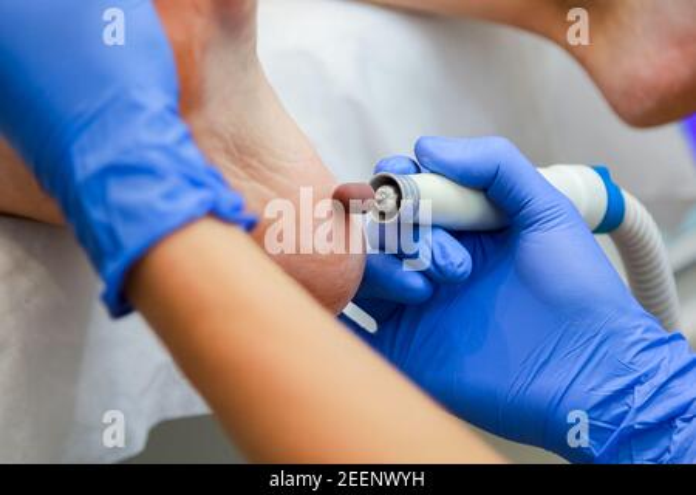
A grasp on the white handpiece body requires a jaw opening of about 2.9 cm.
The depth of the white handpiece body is 69.4 cm.
